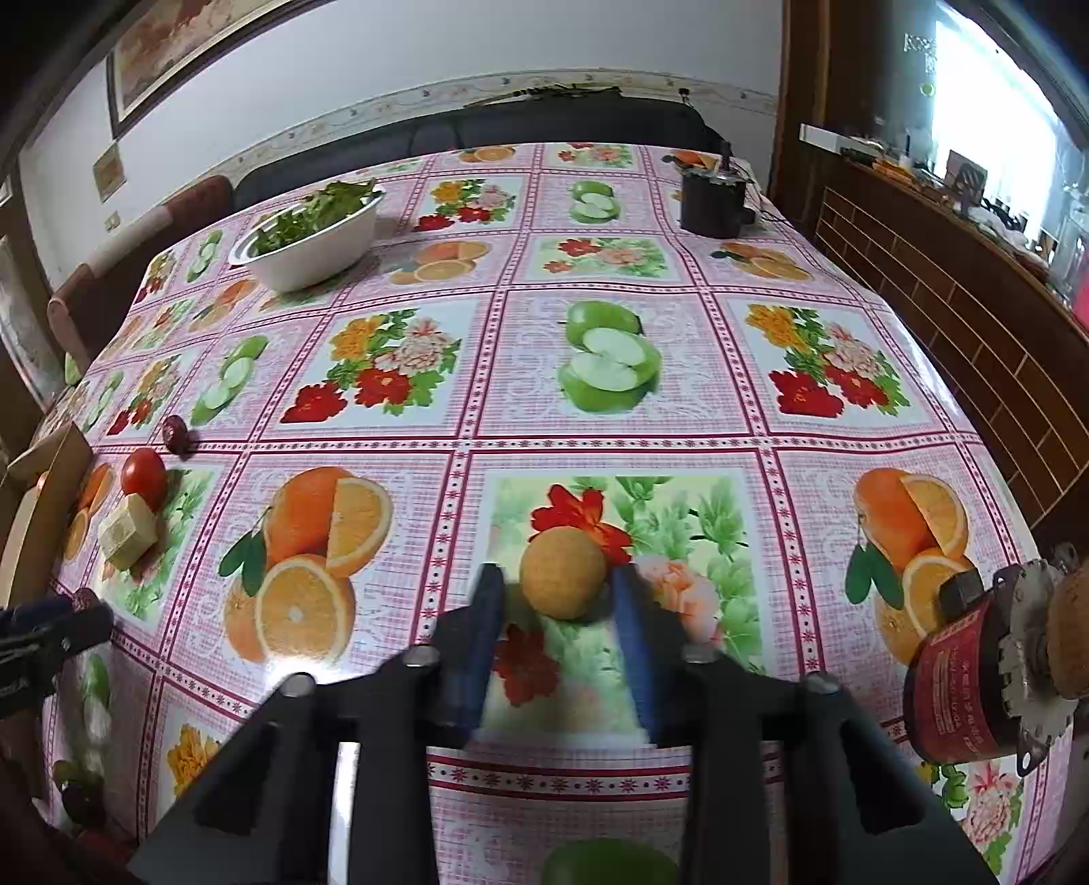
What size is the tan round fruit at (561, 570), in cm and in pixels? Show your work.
Real size ≈ 2.7 cm
Edge pixels: (541, 612), (582, 531)
Size in the image = √((582 - 541)² + (612 - 531)²) = 91 px
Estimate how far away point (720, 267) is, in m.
0.248
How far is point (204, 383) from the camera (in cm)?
21.7
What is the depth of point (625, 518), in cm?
14.3
